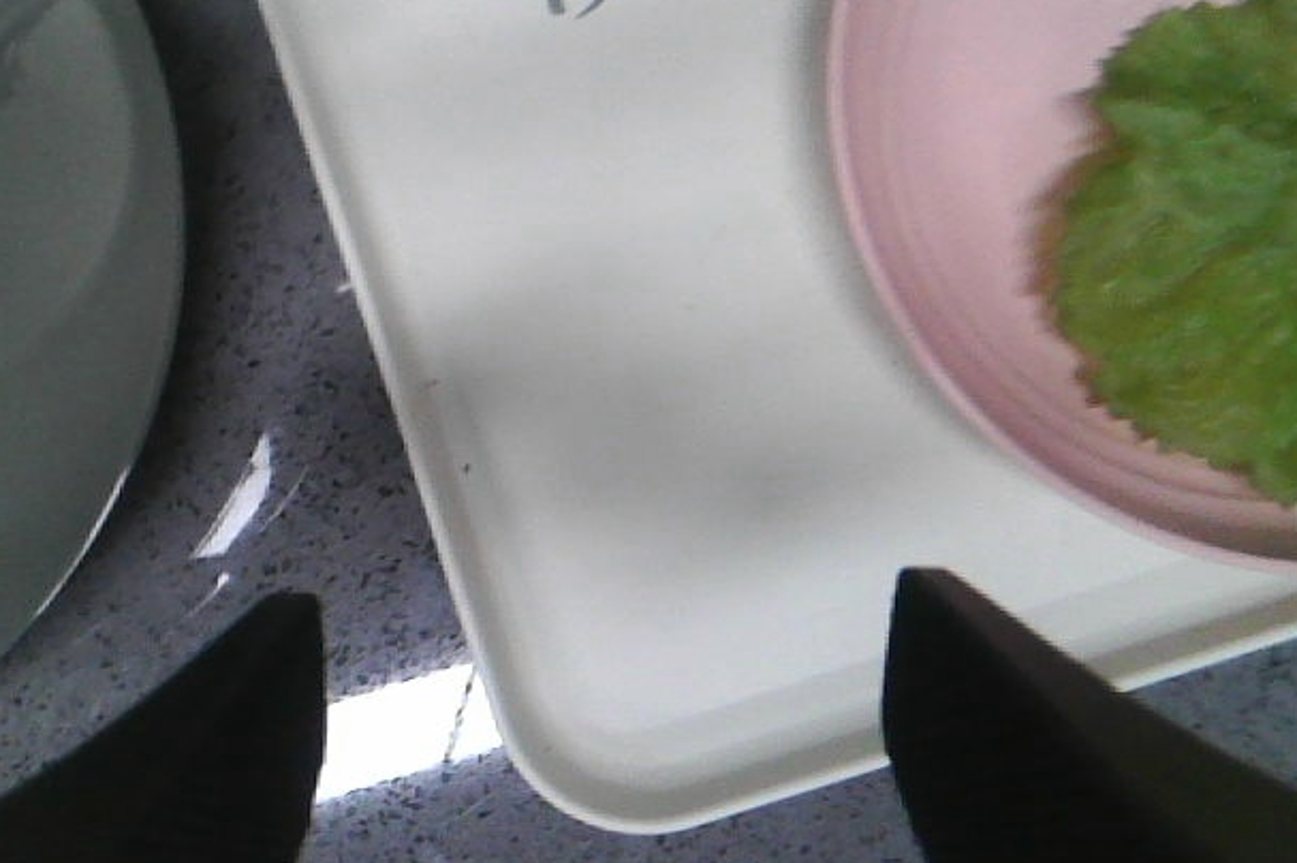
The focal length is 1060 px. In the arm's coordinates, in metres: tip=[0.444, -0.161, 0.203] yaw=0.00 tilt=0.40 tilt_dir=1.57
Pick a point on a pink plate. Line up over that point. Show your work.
Pink plate: at (977, 24)
Going straight down, the gripper lands at: (586, 524)
Gap right in the picture ≈ 0.091 m
Gap up in the picture ≈ 0.119 m
Picture right, in the arm's axes = (cos(yaw), sin(yaw)) = (cos(0.00), sin(0.00)) = (1.000, 0.000)
Picture up, in the arm's axes = (-sin(yaw), cos(yaw)) = (0.000, 1.000)
Move = gap right · picture right + gap up · picture up = 0.091 · (1.000, 0.000) + 0.119 · (0.000, 1.000) = (0.091, 0.119) m
New position = tip + move = (0.444, -0.161) + (0.091, 0.119) = (0.535, -0.042) m
Distance to move = √(0.091² + 0.119²) = 0.150 m
Lined up before moving (within 0.02 m)? 0.150 ≥ 0.02, so no
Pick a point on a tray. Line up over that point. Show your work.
Tray: at (689, 456)
Going straight down, the gripper lands at: (586, 524)
Gap right in the picture ≈ 0.024 m
Gap up in the picture ≈ 0.016 m
Picture right, in the arm's axes = (cos(yaw), sin(yaw)) = (cos(0.00), sin(0.00)) = (1.000, 0.000)
Picture up, in the arm's axes = (-sin(yaw), cos(yaw)) = (0.000, 1.000)
Move = gap right · picture right + gap up · picture up = 0.024 · (1.000, 0.000) + 0.016 · (0.000, 1.000) = (0.024, 0.016) m
New position = tip + move = (0.444, -0.161) + (0.024, 0.016) = (0.468, -0.145) m
Distance to move = √(0.024² + 0.016²) = 0.029 m
Lined up before moving (within 0.02 m)? 0.029 ≥ 0.02, so no
